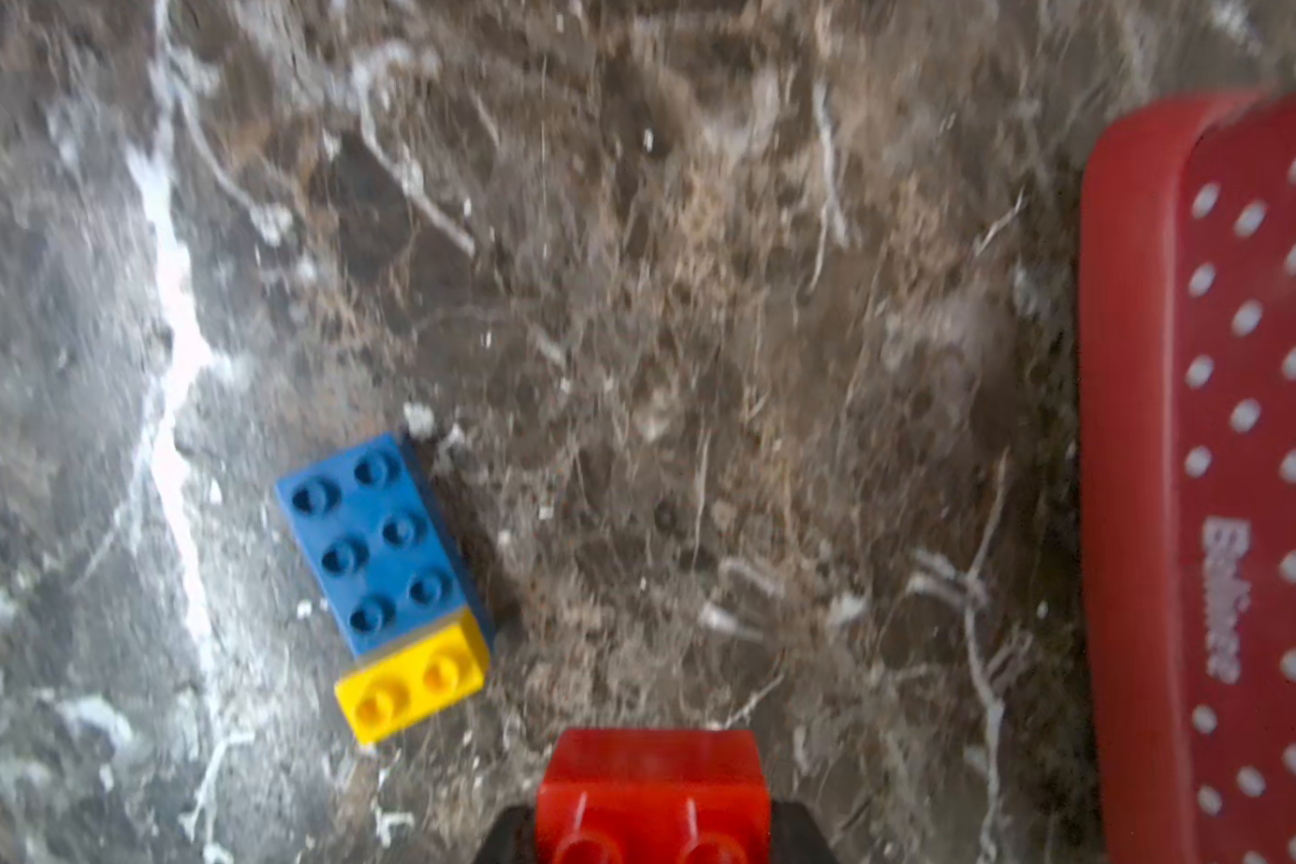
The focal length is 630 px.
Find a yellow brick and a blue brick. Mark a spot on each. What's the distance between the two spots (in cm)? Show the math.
Yellow brick: at (435, 667), depth ≈ 15.1 cm
Blue brick: at (360, 508), depth ≈ 16.5 cm
Difference in the image plane ≈ 4.3 cm
Depth difference = 16.5 − 15.1 = 1.4 cm
Total distance = √(difference in the image plane² + depth difference²) = √(4.3² + 1.4²) = 4.5 cm
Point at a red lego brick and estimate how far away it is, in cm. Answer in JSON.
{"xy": [653, 800], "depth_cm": 8.4}
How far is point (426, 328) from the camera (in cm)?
18.3
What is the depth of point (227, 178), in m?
0.17
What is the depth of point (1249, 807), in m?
0.18
